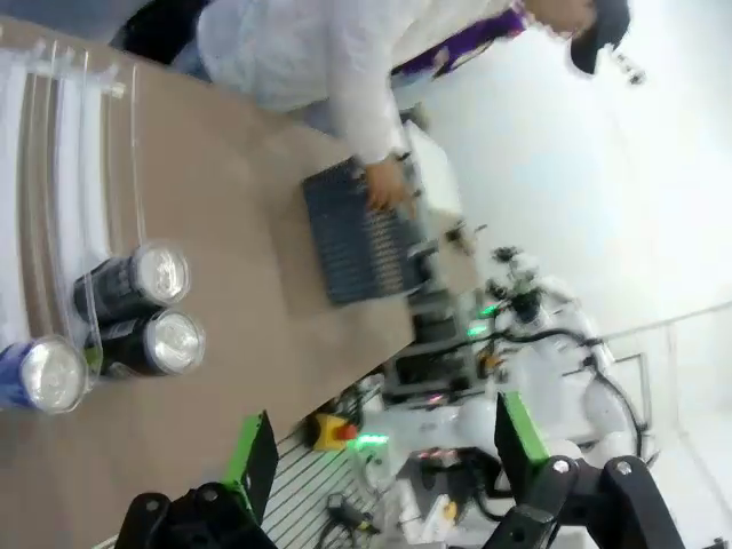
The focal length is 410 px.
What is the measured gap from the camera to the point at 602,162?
12.146 ft

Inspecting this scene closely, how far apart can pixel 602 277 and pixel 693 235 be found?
113.2 centimetres

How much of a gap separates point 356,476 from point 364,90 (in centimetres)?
92.5

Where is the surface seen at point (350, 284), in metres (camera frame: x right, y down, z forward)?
(-0.047, -0.024, 0.819)

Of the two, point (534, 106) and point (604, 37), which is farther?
point (534, 106)

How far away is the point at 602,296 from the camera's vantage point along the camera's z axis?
376.6 cm

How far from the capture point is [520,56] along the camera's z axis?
3.971 meters

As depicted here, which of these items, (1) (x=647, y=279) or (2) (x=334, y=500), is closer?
(2) (x=334, y=500)

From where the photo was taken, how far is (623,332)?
3670 millimetres

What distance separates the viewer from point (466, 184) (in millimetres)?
4358

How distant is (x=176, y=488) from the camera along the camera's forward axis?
417 mm

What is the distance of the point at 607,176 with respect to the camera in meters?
3.688

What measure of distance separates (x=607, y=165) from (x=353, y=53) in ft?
13.249

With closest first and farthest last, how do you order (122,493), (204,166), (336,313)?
(122,493) < (204,166) < (336,313)

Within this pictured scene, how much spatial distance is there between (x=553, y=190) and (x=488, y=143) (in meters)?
0.873

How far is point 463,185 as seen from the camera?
14.329ft

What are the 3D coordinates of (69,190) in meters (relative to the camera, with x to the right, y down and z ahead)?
(-0.334, -0.116, 0.357)

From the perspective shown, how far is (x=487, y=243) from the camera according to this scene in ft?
14.122

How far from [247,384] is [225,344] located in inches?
2.73

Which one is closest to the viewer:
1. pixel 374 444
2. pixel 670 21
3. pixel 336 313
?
pixel 336 313

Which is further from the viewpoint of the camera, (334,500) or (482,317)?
(482,317)

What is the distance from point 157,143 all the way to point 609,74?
4.790 metres

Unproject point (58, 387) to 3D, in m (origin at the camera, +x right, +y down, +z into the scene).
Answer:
(-0.205, 0.059, 0.210)
